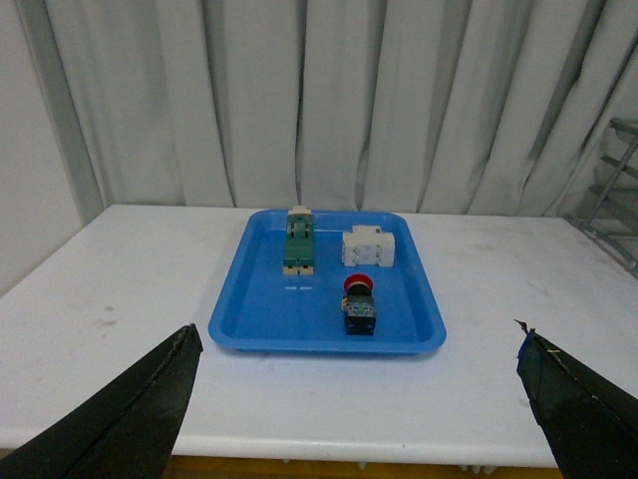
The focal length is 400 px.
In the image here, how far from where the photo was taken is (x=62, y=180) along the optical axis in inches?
25.55

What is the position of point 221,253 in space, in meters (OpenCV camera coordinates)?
(-0.153, 0.013, 0.628)

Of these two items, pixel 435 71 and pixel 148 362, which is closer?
pixel 148 362

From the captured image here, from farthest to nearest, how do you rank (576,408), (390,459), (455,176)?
(455,176) > (390,459) > (576,408)

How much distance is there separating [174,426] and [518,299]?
0.551 meters

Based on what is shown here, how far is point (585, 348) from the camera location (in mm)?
468

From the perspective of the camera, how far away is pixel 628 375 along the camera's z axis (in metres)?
0.434

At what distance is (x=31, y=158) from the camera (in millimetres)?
580

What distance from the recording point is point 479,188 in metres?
0.727

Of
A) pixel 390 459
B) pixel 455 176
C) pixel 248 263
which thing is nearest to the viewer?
pixel 390 459

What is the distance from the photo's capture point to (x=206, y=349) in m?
0.453

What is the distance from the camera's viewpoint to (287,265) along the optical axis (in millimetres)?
575

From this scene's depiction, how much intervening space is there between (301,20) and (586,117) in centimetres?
47.7

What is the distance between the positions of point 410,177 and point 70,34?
588mm

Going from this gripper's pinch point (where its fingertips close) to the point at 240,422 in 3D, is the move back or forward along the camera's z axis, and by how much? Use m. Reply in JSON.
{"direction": "forward", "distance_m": 0.274}

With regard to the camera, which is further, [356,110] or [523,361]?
[356,110]

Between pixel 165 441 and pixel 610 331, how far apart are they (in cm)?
57.6

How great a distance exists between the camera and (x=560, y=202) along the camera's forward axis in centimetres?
73.9

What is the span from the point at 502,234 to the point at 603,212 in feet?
0.575

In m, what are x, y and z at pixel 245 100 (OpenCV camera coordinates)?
(-0.117, -0.233, 0.638)

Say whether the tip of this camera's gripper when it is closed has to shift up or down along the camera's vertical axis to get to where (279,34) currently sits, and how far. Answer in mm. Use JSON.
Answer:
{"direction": "up", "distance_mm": 332}

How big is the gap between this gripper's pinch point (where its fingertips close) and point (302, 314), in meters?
0.412

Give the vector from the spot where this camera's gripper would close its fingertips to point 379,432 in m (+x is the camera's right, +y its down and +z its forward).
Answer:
(0.048, 0.152, 0.267)

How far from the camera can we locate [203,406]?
0.390 meters

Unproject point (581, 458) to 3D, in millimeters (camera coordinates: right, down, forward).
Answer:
(53, 43, 79)

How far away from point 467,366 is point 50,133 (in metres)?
0.683
